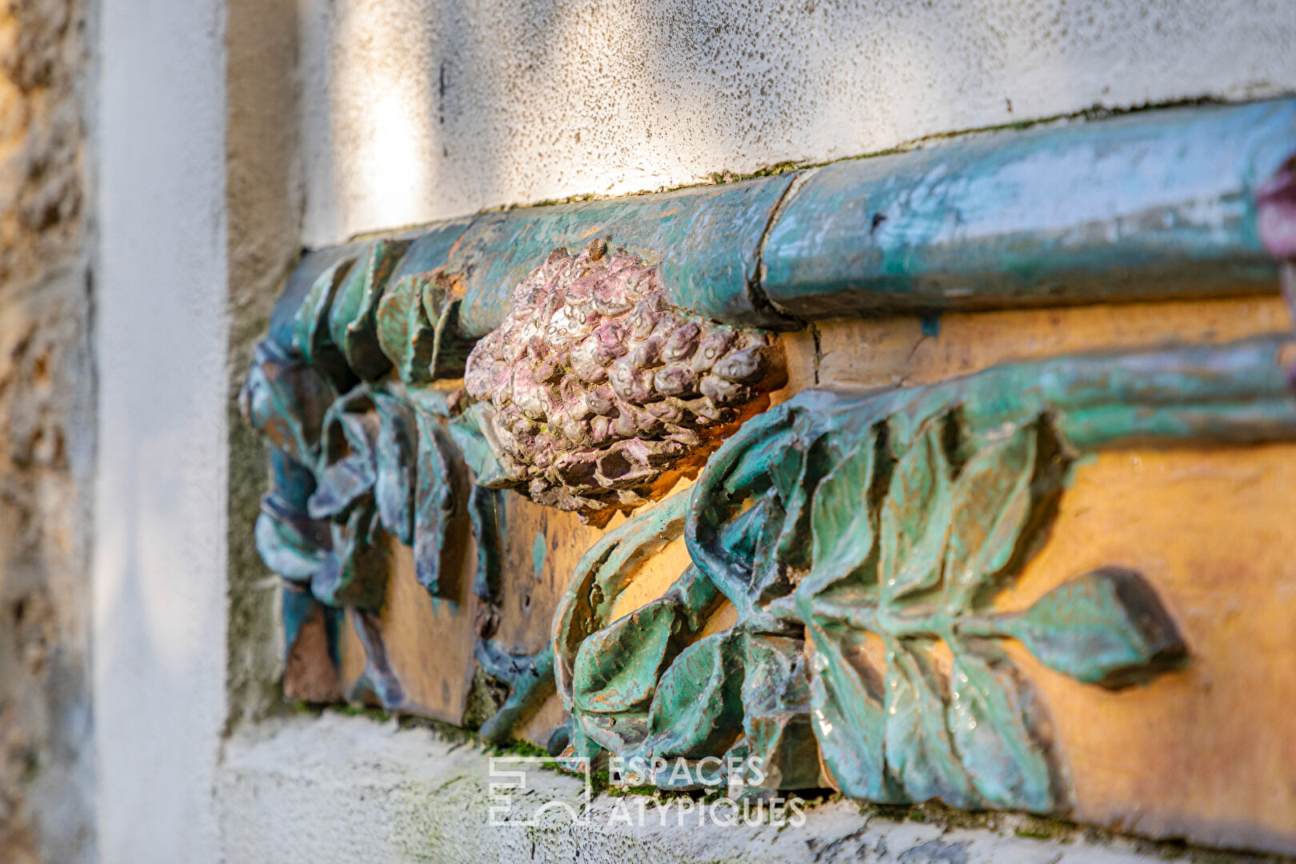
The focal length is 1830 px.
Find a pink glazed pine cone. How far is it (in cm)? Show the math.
Position in the image: (612, 382)
Endpoints: (467, 390), (783, 372)
Size in pixels = sqrt((783 - 467)^2 + (390 - 372)^2) = 317 px
True size ≈ 11.7 cm
Distance = focal length * true size / size in pixels = 1830 * 11.7 / 317 = 67.5 cm
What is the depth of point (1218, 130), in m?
0.518
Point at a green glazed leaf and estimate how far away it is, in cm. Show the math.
Position in the image: (988, 514)
Endpoints: (953, 613), (1019, 426)
Size in pixels = sqrt((1019 - 953)^2 + (613 - 426)^2) = 198 px
True size ≈ 6.1 cm
Distance = focal length * true size / size in pixels = 1830 * 6.1 / 198 = 56.4 cm
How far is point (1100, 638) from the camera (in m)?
0.544
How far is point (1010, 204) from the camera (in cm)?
55.6
